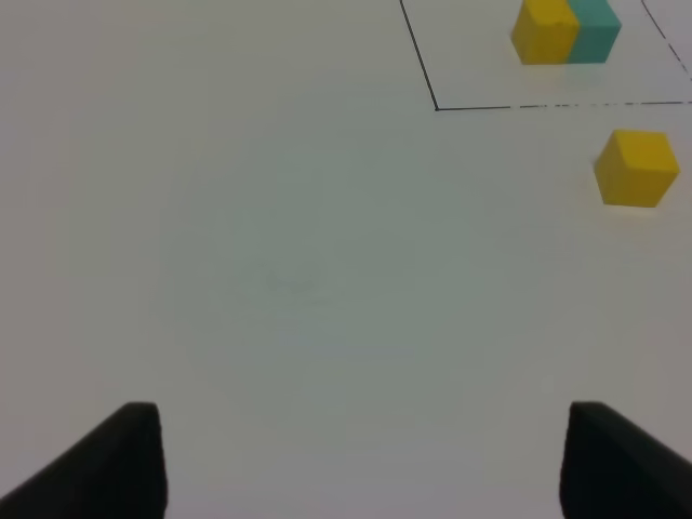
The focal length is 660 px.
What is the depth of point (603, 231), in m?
0.475
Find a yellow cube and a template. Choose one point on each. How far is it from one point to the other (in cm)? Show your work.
Yellow cube: at (636, 168), depth: about 46.7 cm
Template: at (476, 103), depth: about 55.5 cm
Offset across the image: about 11.6 cm
Depth offset = 55.5 - 46.7 = 8.8 cm
Straight-line distance = sqrt(offset across the image^2 + depth offset^2) = sqrt(11.6^2 + 8.8^2) = 14.6 cm
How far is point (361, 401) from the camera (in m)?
0.382
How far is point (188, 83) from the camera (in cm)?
54.5
